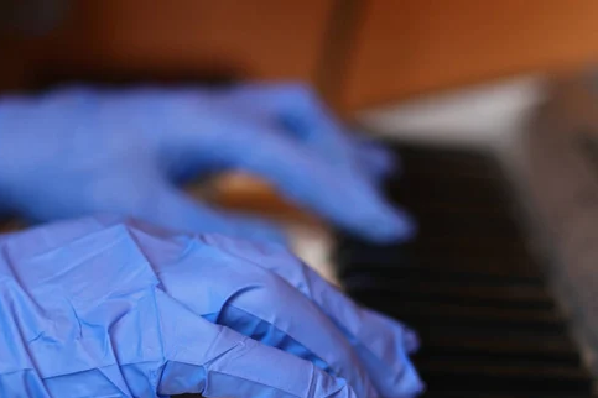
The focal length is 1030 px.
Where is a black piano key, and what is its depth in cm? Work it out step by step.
Pixel: (447, 291)
Opposite edges: (341, 281), (554, 300)
Span in pixels = sqrt((554 - 341)^2 + (300 - 281)^2) = 214 px
Physical span: about 7.8 cm
Distance from the camera = focal length * physical span / span in pixels = 1030 * 7.8 / 214 = 37.5 cm
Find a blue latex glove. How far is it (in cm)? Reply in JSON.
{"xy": [169, 156], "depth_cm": 42.4}
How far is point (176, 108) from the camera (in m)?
0.43
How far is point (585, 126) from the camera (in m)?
0.42
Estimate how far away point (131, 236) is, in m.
0.32
